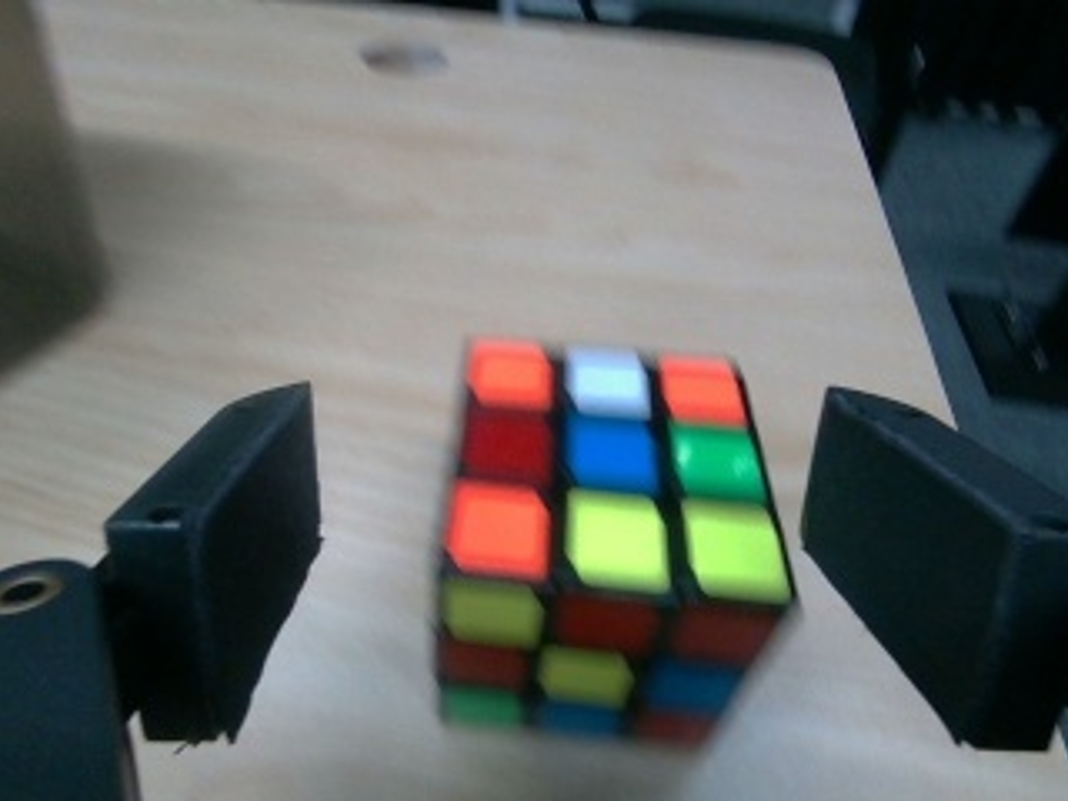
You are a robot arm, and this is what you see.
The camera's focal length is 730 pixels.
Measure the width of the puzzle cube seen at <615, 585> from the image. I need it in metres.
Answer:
0.052
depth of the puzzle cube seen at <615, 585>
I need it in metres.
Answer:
0.108
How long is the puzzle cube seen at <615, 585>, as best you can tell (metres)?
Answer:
0.075
